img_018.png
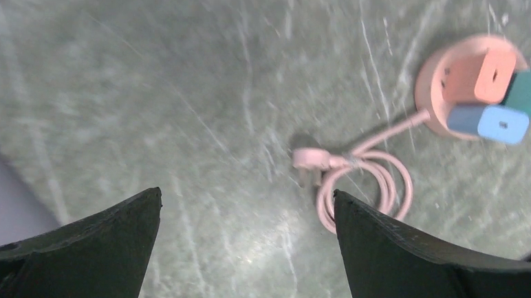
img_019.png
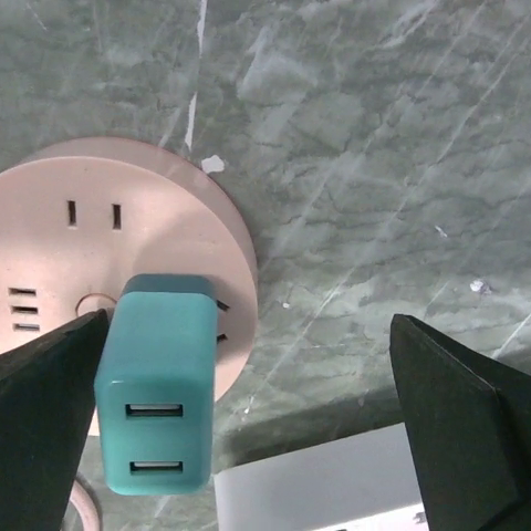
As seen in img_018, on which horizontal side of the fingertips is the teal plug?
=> right
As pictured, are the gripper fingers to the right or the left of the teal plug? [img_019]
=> right
